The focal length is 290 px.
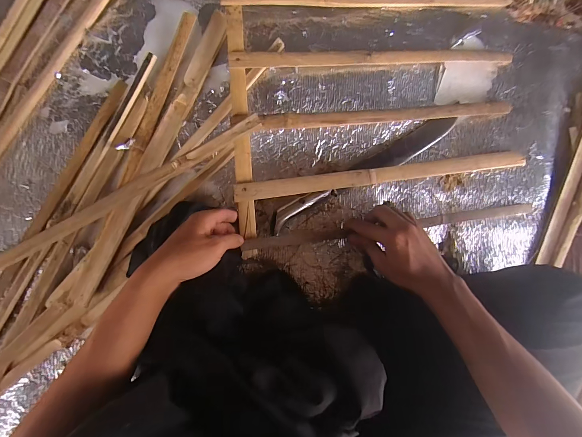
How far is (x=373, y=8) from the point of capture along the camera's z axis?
499 mm

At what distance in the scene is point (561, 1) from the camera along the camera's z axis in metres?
1.171

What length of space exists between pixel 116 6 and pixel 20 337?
51.5 centimetres

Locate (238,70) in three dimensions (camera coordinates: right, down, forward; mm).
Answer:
(-78, -222, 436)

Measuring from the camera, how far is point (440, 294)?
37.6 centimetres

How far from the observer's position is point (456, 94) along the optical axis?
0.522 meters

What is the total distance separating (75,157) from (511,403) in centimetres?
64.0

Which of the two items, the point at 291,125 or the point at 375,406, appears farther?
the point at 291,125

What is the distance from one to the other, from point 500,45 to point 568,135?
0.209 meters

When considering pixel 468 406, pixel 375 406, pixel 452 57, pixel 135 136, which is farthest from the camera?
pixel 452 57

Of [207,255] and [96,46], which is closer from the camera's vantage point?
[207,255]

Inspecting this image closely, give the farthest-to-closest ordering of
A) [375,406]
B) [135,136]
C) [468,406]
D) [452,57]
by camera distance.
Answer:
[452,57] → [135,136] → [468,406] → [375,406]

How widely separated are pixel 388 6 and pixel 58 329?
738 millimetres

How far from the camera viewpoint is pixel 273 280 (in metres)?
0.425

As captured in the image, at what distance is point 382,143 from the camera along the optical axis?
50.7cm

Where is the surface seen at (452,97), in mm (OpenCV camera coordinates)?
(289, -217, 522)

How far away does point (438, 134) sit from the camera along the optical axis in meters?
0.524

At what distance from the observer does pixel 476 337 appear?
348 millimetres

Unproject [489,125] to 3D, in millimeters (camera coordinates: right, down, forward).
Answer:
(363, -170, 531)

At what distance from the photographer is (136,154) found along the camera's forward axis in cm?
43.7

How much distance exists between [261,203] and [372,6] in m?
0.389

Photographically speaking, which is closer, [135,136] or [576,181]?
[135,136]

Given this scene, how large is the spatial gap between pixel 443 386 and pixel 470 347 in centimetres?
8.4
